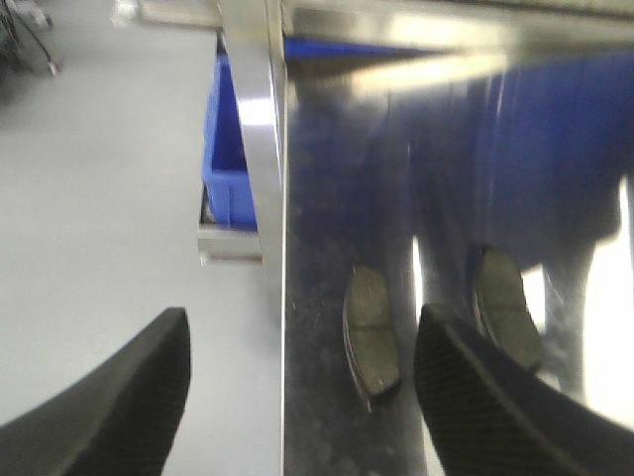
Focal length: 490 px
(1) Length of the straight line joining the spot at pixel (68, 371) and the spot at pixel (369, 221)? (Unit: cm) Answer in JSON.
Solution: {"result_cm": 101.7}
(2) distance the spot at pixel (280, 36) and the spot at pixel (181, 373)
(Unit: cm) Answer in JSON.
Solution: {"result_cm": 49.9}
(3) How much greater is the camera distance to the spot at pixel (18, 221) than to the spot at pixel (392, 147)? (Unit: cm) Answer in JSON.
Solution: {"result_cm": 93.4}
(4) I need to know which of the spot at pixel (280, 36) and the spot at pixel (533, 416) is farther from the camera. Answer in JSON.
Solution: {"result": "spot at pixel (280, 36)"}
